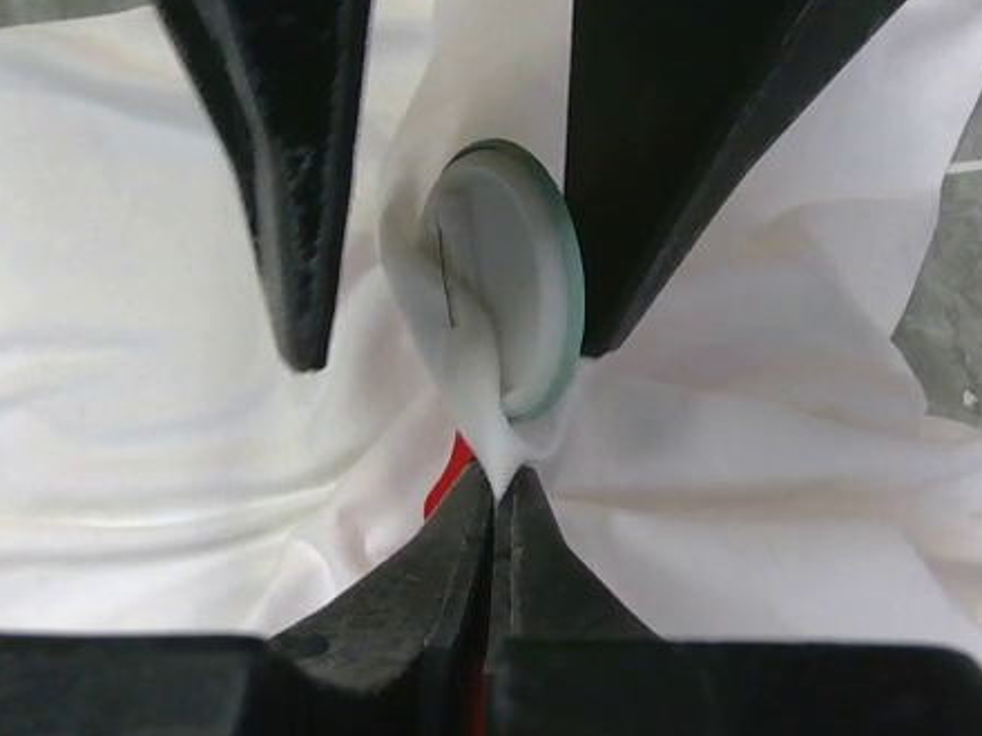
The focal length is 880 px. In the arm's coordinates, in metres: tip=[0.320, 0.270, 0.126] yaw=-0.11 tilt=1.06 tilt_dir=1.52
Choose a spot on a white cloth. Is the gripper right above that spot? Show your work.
White cloth: at (79, 444)
Spot straight below the gripper: (557, 512)
Gap right in the picture ≈ -0.154 m
Gap up in the picture ≈ 0.022 m
Picture right, in the arm's axes = (cos(yaw), sin(yaw)) = (cos(-0.11), sin(-0.11)) = (0.994, -0.110)
Picture up, in the arm's axes = (-sin(yaw), cos(yaw)) = (0.110, 0.994)
Move = gap right × picture right + gap up × picture up = -0.154 × (0.994, -0.110) + 0.022 × (0.110, 0.994) = (-0.151, 0.039) m
Goal = tip + move = (0.320, 0.270) + (-0.151, 0.039) = (0.169, 0.309) m
Length of the move = √((-0.151)² + 0.039²) = 0.156 m
Lined up (within 0.02 m)? 0.156 ≥ 0.02, so no
